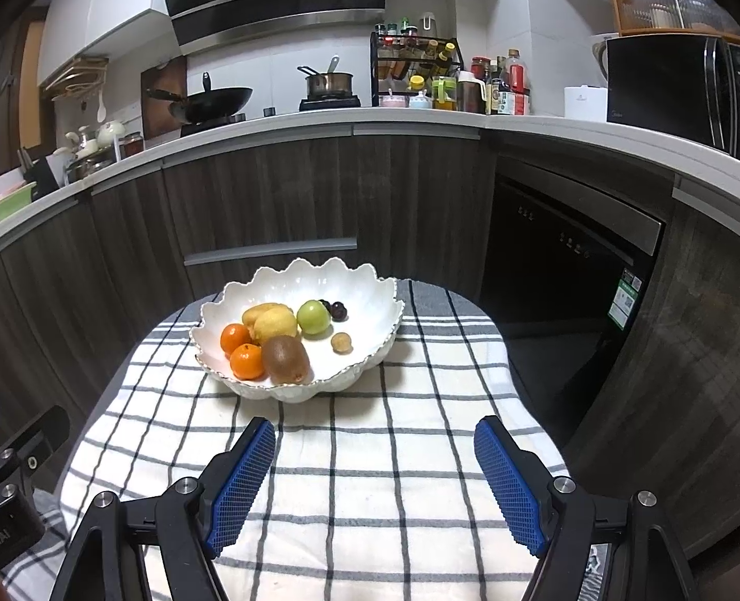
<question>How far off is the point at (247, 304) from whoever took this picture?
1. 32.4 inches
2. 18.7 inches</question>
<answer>2. 18.7 inches</answer>
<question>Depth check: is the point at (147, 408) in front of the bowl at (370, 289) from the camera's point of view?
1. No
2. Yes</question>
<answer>2. Yes</answer>
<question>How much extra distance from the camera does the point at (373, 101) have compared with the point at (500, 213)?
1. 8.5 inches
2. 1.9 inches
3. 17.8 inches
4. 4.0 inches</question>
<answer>1. 8.5 inches</answer>
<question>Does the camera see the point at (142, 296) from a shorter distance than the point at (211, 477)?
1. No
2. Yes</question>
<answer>1. No</answer>
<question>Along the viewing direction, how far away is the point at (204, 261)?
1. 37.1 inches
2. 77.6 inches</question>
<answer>1. 37.1 inches</answer>
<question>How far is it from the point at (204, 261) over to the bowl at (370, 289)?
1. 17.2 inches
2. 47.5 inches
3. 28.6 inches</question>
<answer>3. 28.6 inches</answer>
